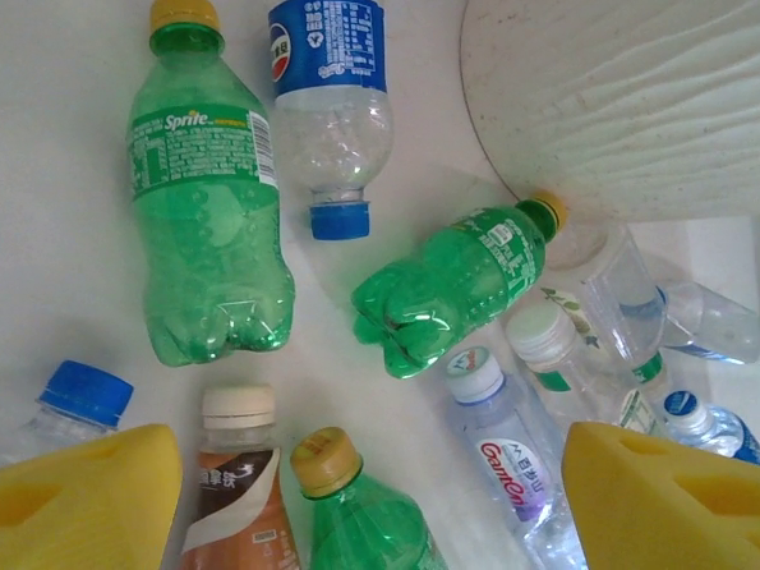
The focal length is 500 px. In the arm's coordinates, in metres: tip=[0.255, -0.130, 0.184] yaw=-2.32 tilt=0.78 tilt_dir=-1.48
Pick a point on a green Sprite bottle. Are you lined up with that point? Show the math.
Green Sprite bottle: pixel (206, 196)
Spot straight below the gripper: (174, 372)
Offset right in the picture ≈ -0.002 m
Offset up in the picture ≈ 0.072 m
Picture right, in the arm's axes = (cos(yaw), sin(yaw)) = (cos(-2.32), sin(-2.32)) = (-0.681, -0.732)
Picture up, in the arm's axes = (-sin(yaw), cos(yaw)) = (0.732, -0.681)
Move = offset right * picture right + offset up * picture up = -0.002 * (-0.681, -0.732) + 0.072 * (0.732, -0.681) = (0.054, -0.048) m
Goal = tip + move = (0.255, -0.130) + (0.054, -0.048) = (0.309, -0.178) m
Distance to move = sqrt(0.054^2 + (-0.048)^2) = 0.072 m
Lined up (within 0.02 m)? 0.072 >= 0.02, so no
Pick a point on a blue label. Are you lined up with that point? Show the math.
Blue label: pixel (326, 33)
Spot straight below the gripper: (174, 372)
Offset right in the picture ≈ 0.049 m
Offset up in the picture ≈ 0.152 m
Picture right, in the arm's axes = (cos(yaw), sin(yaw)) = (cos(-2.32), sin(-2.32)) = (-0.681, -0.732)
Picture up, in the arm's axes = (-sin(yaw), cos(yaw)) = (0.732, -0.681)
Move = offset right * picture right + offset up * picture up = 0.049 * (-0.681, -0.732) + 0.152 * (0.732, -0.681) = (0.078, -0.139) m
Goal = tip + move = (0.255, -0.130) + (0.078, -0.139) = (0.333, -0.269) m
Distance to move = sqrt(0.078^2 + (-0.139)^2) = 0.159 m
Lined up (within 0.02 m)? 0.159 >= 0.02, so no
